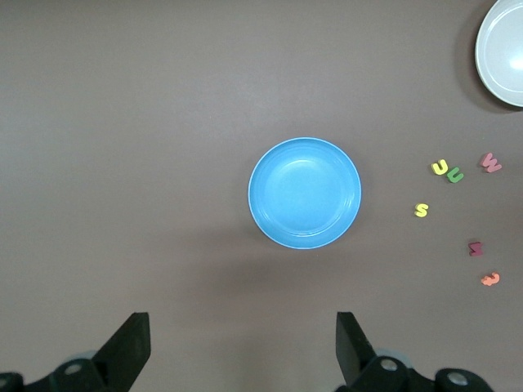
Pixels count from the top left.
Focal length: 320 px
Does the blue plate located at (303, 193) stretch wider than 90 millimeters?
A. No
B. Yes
B
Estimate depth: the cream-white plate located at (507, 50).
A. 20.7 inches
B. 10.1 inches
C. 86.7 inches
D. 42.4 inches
A
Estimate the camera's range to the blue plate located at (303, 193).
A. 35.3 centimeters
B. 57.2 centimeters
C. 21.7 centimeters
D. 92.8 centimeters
B
